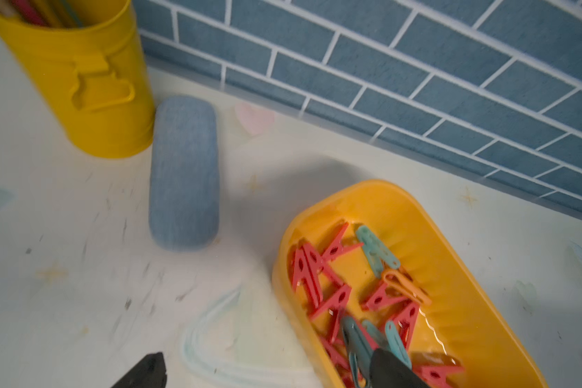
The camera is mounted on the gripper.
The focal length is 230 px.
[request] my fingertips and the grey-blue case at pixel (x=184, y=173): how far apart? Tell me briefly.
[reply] roughly 166 millimetres
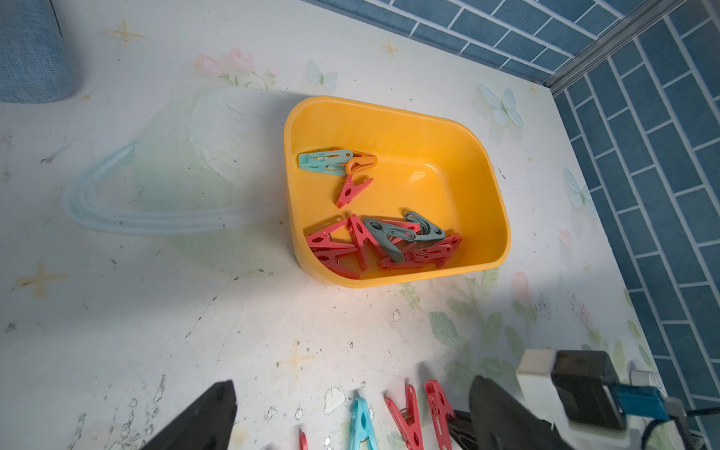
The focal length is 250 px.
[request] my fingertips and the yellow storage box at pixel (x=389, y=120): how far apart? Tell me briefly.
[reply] roughly 253 millimetres
